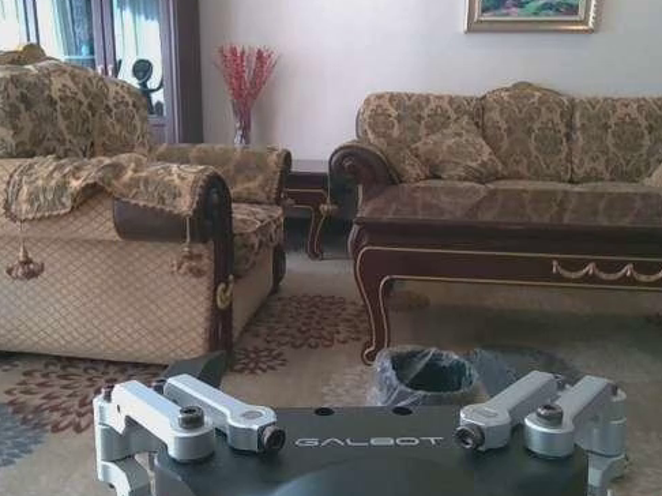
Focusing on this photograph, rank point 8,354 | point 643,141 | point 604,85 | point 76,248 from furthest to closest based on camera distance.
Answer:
point 604,85 > point 643,141 > point 8,354 > point 76,248

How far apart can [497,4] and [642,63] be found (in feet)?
3.230

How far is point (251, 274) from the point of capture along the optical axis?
6.621 feet

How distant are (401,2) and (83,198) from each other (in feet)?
9.037

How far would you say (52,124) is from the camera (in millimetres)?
1708

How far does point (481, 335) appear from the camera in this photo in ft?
6.847

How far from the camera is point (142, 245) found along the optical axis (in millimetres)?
1604

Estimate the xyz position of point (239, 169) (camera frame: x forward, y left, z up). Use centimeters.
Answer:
(234.0, 40.4, 34.3)

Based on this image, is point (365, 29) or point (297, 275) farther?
point (365, 29)

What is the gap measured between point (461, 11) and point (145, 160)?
106.32 inches

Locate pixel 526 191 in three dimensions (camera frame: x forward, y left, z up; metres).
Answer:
(2.347, -0.852, 0.247)

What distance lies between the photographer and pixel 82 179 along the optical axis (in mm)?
1414

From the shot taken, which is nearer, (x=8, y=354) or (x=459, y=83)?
(x=8, y=354)

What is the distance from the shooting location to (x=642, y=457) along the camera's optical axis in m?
1.347

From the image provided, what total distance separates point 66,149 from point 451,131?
220.8 centimetres

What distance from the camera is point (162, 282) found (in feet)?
5.321

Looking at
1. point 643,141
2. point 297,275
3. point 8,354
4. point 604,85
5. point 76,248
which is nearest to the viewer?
point 76,248

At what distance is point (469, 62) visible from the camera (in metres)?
3.503

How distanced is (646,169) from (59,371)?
10.528 feet

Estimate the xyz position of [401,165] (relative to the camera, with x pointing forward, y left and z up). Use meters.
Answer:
(2.925, -0.380, 0.449)

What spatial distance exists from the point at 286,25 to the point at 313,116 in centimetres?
63.2

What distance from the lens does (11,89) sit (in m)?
1.568

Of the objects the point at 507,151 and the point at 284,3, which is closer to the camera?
the point at 507,151
